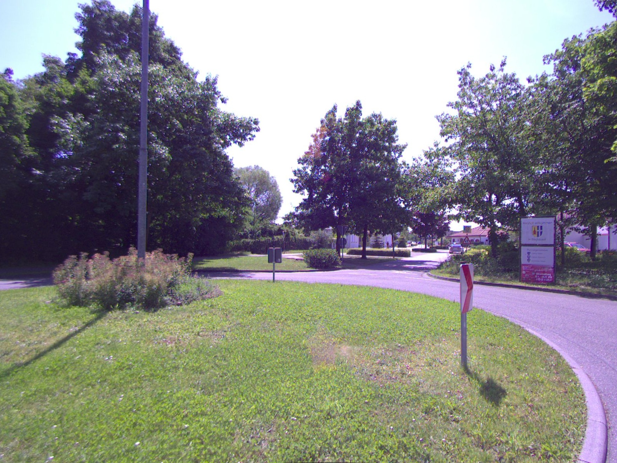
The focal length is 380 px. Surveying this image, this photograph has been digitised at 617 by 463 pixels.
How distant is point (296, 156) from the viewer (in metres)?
34.2

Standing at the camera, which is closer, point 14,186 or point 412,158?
point 14,186

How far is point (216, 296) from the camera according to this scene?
22.6 ft

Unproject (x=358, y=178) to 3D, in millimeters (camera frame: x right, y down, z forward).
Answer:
(4087, -4092, 30533)

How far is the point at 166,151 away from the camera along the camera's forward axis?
56.9 ft

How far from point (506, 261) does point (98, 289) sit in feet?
57.1

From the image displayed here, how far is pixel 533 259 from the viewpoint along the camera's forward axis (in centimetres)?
1476

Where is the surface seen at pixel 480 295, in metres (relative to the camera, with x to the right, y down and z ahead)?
(4.79, 1.71, 10.29)

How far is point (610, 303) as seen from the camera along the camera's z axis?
30.5ft

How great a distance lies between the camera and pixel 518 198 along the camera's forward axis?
2054 centimetres

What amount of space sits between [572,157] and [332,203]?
1626cm

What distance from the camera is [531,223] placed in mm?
14836

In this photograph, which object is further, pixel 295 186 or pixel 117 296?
pixel 295 186

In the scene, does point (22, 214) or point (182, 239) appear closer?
point (22, 214)

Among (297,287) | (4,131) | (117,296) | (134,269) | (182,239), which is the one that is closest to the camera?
(117,296)

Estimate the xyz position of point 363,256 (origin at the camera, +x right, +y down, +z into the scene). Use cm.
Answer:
(511, 215, 3464)

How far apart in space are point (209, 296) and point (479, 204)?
836 inches

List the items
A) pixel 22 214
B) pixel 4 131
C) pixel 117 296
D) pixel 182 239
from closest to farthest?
pixel 117 296 < pixel 4 131 < pixel 22 214 < pixel 182 239

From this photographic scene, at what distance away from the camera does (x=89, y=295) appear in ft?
19.8

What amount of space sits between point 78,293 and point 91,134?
12962 mm

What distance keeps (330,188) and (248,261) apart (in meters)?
10.8

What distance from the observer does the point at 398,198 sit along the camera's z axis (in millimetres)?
34634

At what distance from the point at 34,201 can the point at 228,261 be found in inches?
441
